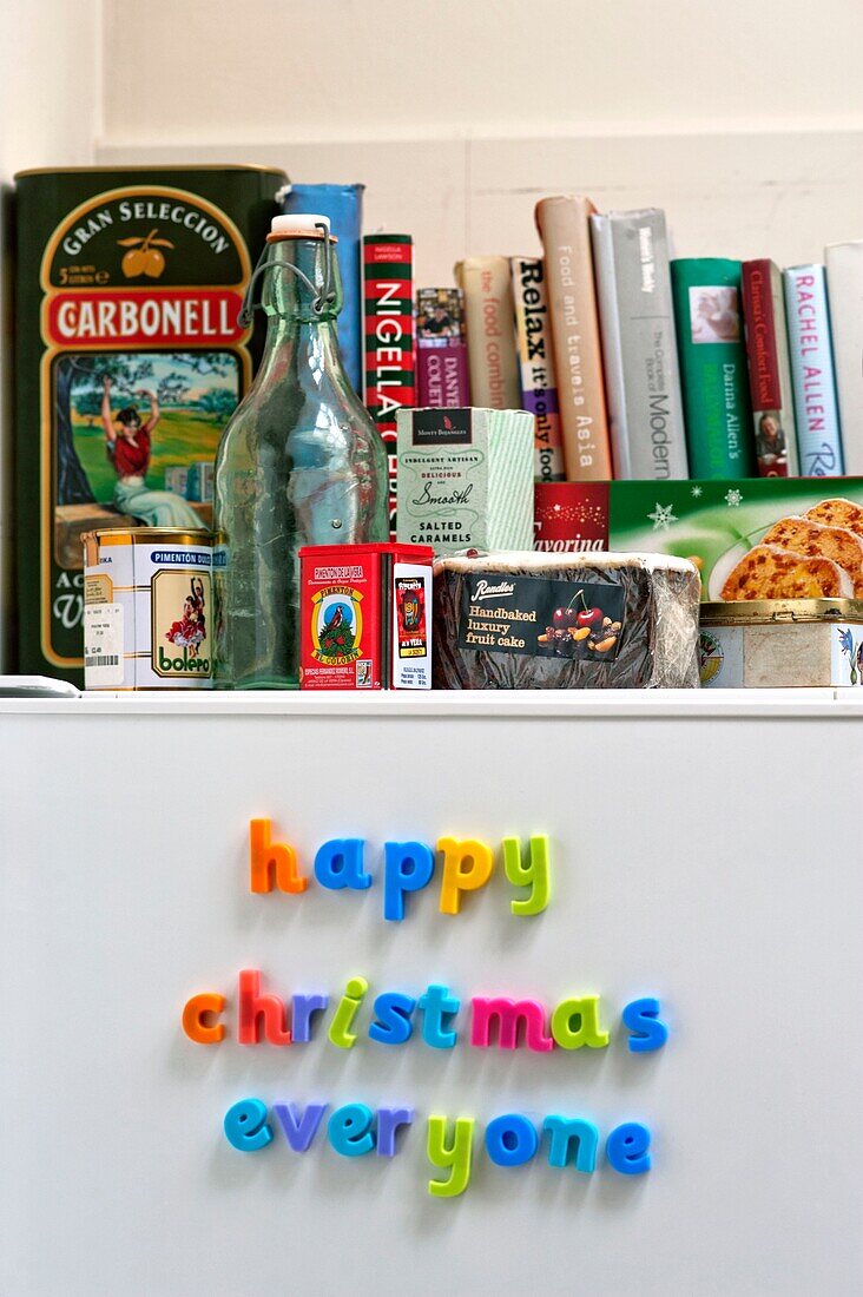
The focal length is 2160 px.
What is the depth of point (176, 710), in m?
1.33
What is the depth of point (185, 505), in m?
1.58
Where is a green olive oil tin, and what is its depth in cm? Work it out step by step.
Pixel: (125, 364)
Opposite edges: (47, 672), (171, 170)
Span in pixels = sqrt((171 - 47)**2 + (672 - 170)**2) = 517 px
True span ~ 37.9 cm
Depth = focal length * true span / span in pixels = 2160 * 37.9 / 517 = 158.3 cm
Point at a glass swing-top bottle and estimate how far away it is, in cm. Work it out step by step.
Pixel: (288, 461)
Opposite edges: (261, 686), (320, 219)
Span in pixels = sqrt((320 - 261)**2 + (686 - 219)**2) = 471 px
True span ~ 31.3 cm
Depth = focal length * true span / span in pixels = 2160 * 31.3 / 471 = 143.5 cm
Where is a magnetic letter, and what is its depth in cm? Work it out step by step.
Pixel: (450, 1154)
Opposite edges: (449, 1197), (458, 1117)
Span in pixels = sqrt((458 - 449)**2 + (1197 - 1117)**2) = 81 px
True span ~ 4.8 cm
Depth = focal length * true span / span in pixels = 2160 * 4.8 / 81 = 128.0 cm
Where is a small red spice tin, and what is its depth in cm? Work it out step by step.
Pixel: (364, 617)
Opposite edges: (361, 687), (370, 545)
Span in pixels = sqrt((370 - 361)**2 + (687 - 545)**2) = 142 px
True span ~ 8.9 cm
Depth = focal length * true span / span in pixels = 2160 * 8.9 / 142 = 135.4 cm
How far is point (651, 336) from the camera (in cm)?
156.3
